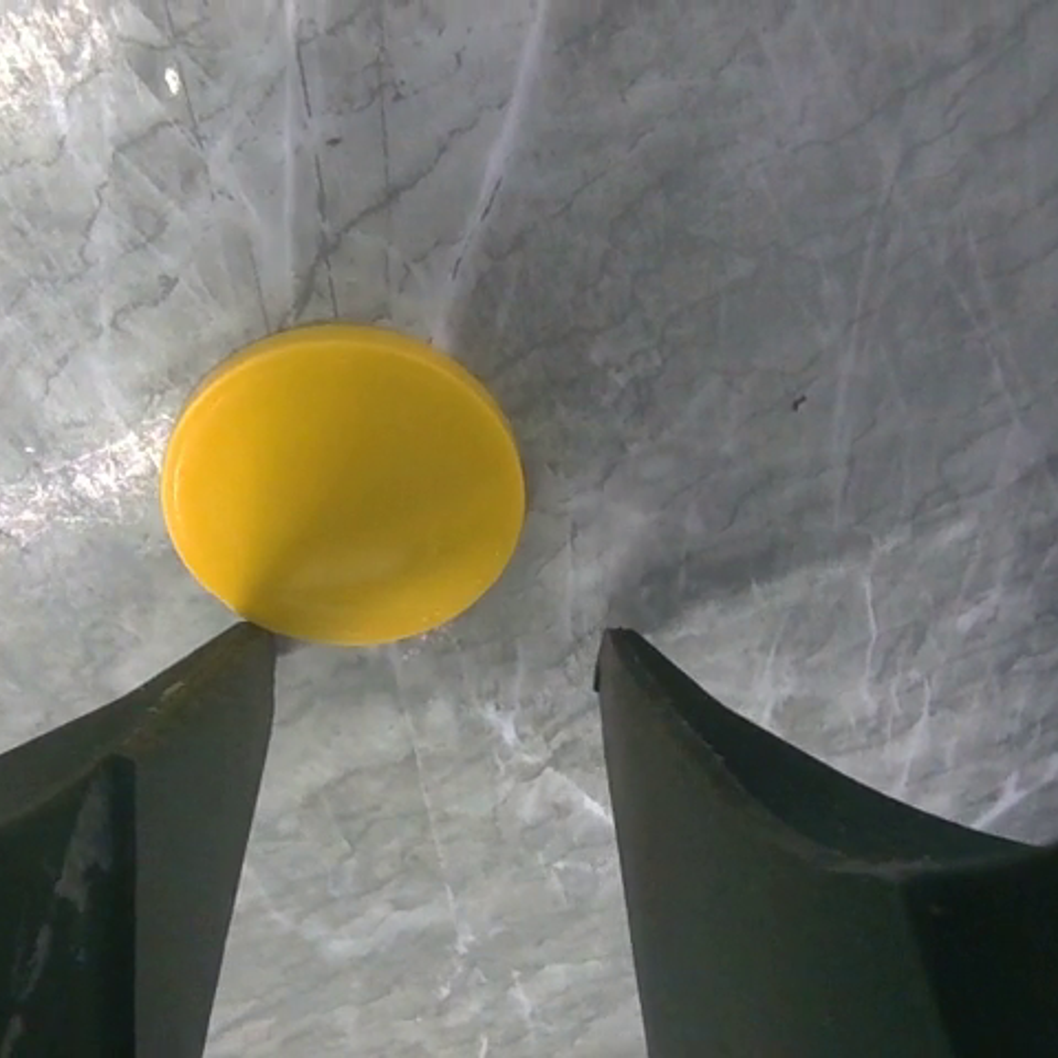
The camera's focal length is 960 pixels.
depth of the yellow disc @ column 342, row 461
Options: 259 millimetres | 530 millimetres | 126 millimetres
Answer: 126 millimetres
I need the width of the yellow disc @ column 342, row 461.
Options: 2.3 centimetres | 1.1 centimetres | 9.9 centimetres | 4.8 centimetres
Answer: 4.8 centimetres
